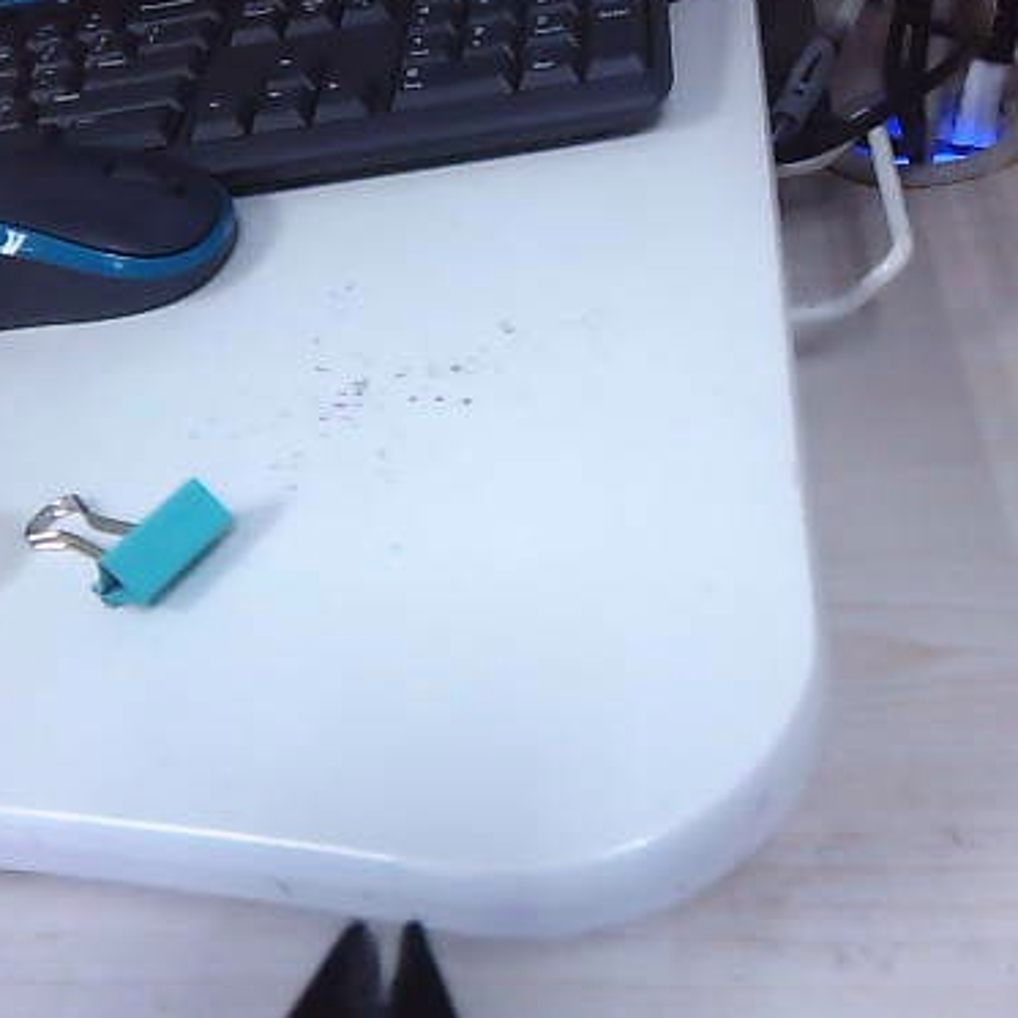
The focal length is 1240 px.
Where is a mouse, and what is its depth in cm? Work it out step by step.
Pixel: (31, 236)
Opposite edges: (43, 147), (64, 320)
Size in the image = √((64 − 43)² + (320 − 147)²) = 174 px
Actual size ≈ 4.9 cm
Distance = focal length × actual size ÷ size in the image = 1240 × 4.9 ÷ 174 = 34.9 cm
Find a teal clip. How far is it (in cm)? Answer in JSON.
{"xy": [170, 541], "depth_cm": 24.1}
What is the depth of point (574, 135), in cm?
36.1
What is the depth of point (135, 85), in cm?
40.0
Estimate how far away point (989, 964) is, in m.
0.22
